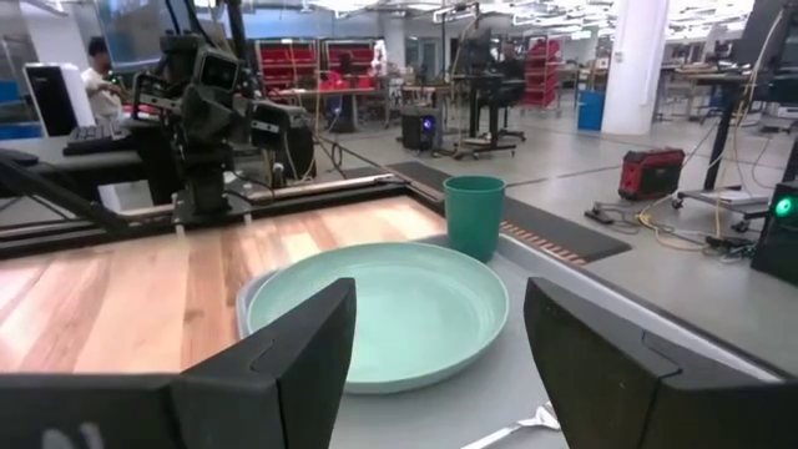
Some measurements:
remaining fingertip advance to the plate located at <399, 306>? 289 millimetres
What's the fingertip-to-target distance if the target is the cup located at <474, 215>? 401 millimetres
Lining up with the plate located at <399, 306> — what's the left/right and up/down move for the gripper? 17 millimetres to the left; 182 millimetres down
